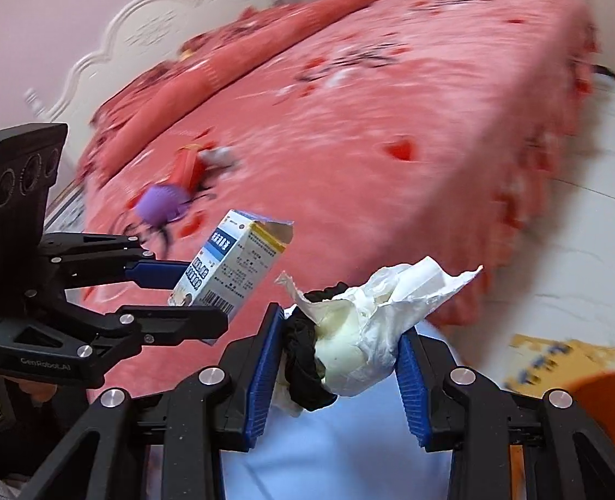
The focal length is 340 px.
camera to the point at (267, 50) longer than camera to the point at (357, 386)? Return a boolean.

true

From where this photo was taken, how far away is the point at (420, 228)? (in metres)

0.384

The point at (56, 348) — depth? (in metres)

0.108

I'm trying to figure out if the point at (411, 174) or the point at (140, 162) is closer to the camera. Which?

point at (411, 174)

Quick one: depth of the point at (133, 421)? (in metres)

0.067

Could you work out the distance between the point at (420, 228) and the point at (56, 348)? (in metres)

0.371

How much is the distance from the point at (140, 162) to the point at (267, 50)? (in metres)

0.661

